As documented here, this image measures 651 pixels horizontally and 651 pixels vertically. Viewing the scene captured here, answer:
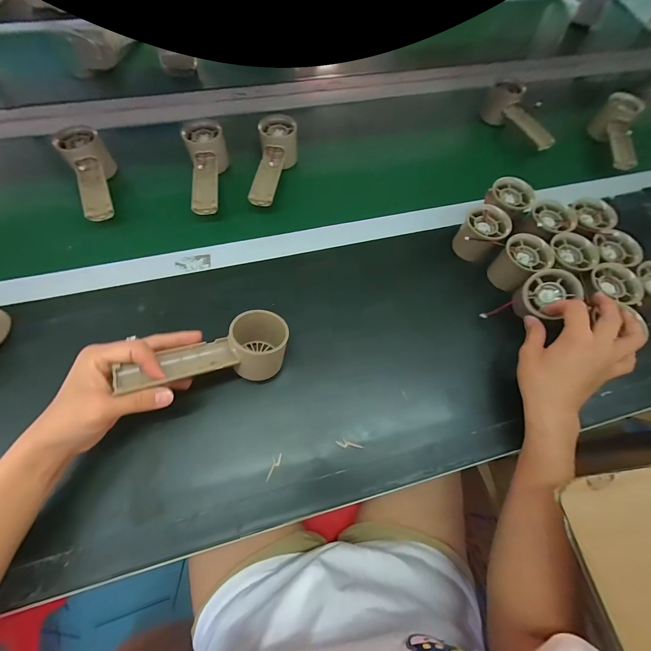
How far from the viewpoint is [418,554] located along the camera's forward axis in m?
0.40

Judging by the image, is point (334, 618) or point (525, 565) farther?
point (334, 618)

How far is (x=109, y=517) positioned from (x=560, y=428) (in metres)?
0.42

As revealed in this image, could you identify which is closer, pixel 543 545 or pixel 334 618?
pixel 543 545

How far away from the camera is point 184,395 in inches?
13.02

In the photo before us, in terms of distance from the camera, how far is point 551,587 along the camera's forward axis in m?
0.26

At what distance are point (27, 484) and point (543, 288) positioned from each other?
0.53 meters

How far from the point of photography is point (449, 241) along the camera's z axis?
0.45 meters

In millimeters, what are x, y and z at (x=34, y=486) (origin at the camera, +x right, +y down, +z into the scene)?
(-233, 129, 241)

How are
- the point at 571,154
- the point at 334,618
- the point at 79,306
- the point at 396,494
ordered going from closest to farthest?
the point at 334,618, the point at 79,306, the point at 396,494, the point at 571,154

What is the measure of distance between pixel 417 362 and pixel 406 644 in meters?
0.26

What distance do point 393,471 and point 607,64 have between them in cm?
108.6

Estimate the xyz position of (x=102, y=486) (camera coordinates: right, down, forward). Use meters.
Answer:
(-0.212, 0.153, 0.286)

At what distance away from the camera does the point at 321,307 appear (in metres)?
0.44

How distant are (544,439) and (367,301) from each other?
10.09 inches

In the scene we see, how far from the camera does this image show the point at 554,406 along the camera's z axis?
28.5 cm

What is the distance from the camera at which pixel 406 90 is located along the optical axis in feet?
1.96

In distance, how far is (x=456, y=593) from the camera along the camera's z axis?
0.39m

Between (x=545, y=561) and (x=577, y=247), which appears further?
(x=577, y=247)

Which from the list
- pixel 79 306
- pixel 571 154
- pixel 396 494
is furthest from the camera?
pixel 571 154

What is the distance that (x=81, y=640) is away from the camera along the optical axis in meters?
0.78

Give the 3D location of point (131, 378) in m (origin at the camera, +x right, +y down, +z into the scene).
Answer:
(-0.176, 0.048, 0.272)

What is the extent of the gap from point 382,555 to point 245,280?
402 mm
